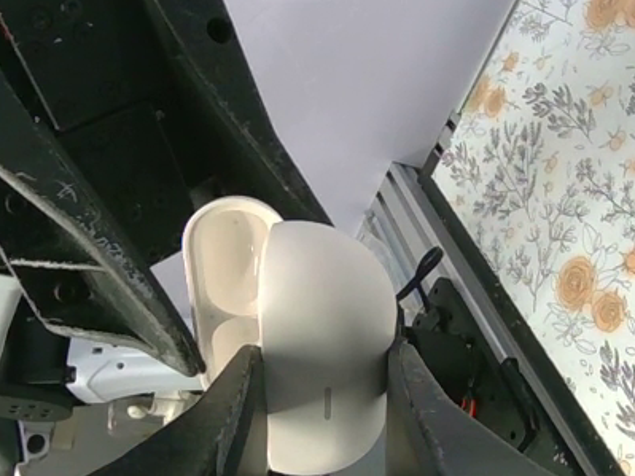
Depth of pixel 567,360 from the viewer? -> 49.0 cm
How much is the distance from pixel 430,304 to pixel 449,123? -> 20.3 cm
Could you check which is nearer to the camera, pixel 406,417 or pixel 430,304? -> Pixel 406,417
Tell me how far into the scene pixel 618,183 sits, measured from the camera. -> 48.1 cm
Which is nearer to us in this shot, pixel 449,123 or pixel 43,43? -> Pixel 43,43
Camera distance of pixel 425,145? -> 80.2 cm
